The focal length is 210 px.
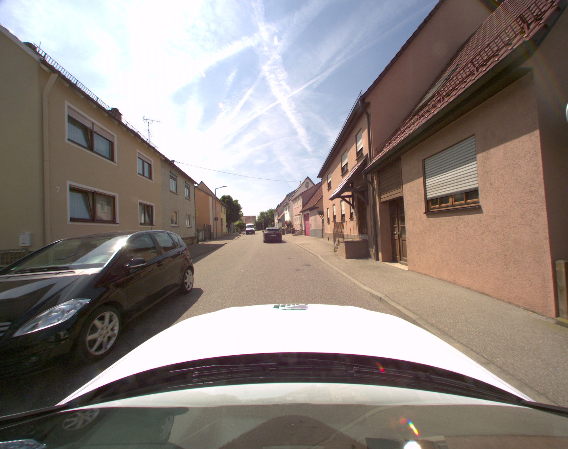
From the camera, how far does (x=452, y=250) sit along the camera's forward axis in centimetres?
448

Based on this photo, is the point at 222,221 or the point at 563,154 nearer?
the point at 563,154

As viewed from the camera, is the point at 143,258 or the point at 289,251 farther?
the point at 289,251

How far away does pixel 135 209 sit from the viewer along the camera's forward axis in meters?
11.5

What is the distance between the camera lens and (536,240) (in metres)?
2.99

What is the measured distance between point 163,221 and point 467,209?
16.3m

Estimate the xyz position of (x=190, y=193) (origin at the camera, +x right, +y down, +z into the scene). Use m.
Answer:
(-9.80, -2.93, 21.37)

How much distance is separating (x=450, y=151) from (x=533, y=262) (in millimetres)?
2517

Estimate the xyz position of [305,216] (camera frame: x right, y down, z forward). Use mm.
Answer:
(2462, -886, 30058)

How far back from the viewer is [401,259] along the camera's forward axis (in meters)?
7.27

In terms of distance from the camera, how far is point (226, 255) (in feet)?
38.9

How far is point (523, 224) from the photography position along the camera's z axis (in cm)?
313

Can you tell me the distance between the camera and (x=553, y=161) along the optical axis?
2.95 meters

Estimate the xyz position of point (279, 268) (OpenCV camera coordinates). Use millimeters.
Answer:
(-286, 1555, 7478)

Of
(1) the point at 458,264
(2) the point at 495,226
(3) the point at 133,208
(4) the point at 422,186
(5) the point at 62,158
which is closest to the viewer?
(2) the point at 495,226

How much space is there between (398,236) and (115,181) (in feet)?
40.8

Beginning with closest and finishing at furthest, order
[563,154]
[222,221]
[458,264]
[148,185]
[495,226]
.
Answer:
[563,154] → [495,226] → [458,264] → [148,185] → [222,221]

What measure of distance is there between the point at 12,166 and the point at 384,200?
39.1 ft

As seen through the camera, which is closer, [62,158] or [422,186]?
[422,186]

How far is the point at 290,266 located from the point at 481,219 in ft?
17.6

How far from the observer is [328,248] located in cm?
1235

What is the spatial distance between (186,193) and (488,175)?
2141 centimetres

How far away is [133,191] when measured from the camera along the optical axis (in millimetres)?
11414
